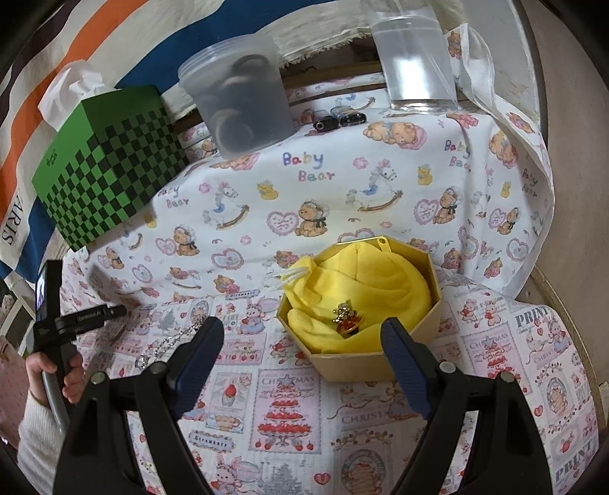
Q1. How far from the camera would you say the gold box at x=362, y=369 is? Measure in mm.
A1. ~133 mm

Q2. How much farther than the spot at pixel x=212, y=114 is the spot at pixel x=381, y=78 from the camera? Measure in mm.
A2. ~41 mm

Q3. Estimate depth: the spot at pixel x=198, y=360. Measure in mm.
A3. ~79 mm

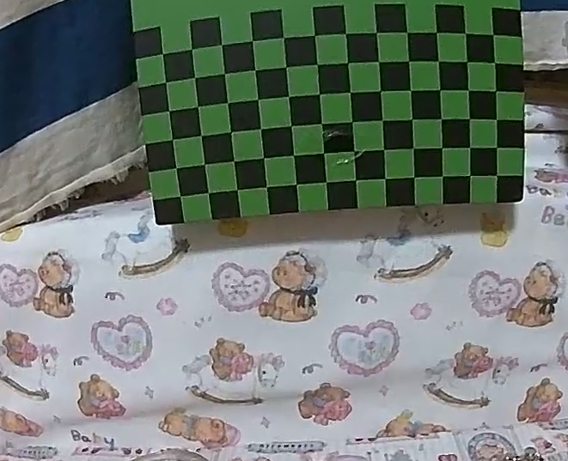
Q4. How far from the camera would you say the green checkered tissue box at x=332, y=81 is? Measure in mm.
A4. ~224 mm

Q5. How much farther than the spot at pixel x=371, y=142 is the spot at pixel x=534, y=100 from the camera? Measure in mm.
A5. ~132 mm

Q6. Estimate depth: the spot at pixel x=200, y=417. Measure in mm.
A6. ~291 mm

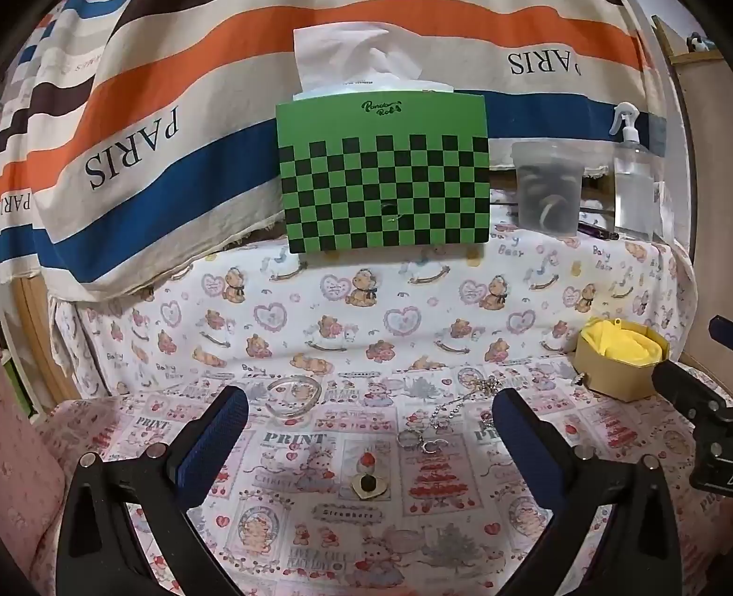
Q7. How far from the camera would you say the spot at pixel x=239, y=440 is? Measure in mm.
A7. ~209 mm

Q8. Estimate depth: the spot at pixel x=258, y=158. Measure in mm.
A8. ~259 mm

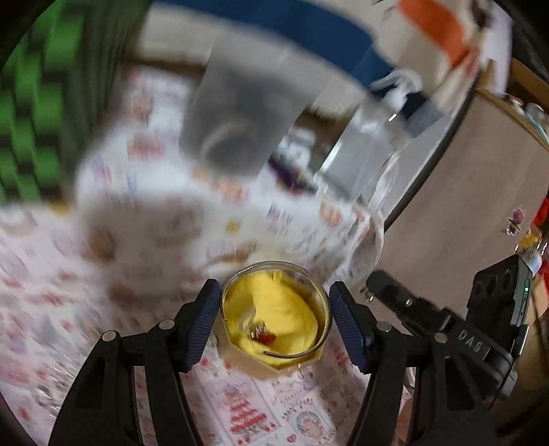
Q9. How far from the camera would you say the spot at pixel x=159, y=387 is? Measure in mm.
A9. ~43 mm

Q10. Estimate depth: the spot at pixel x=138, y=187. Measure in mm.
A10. ~105 mm

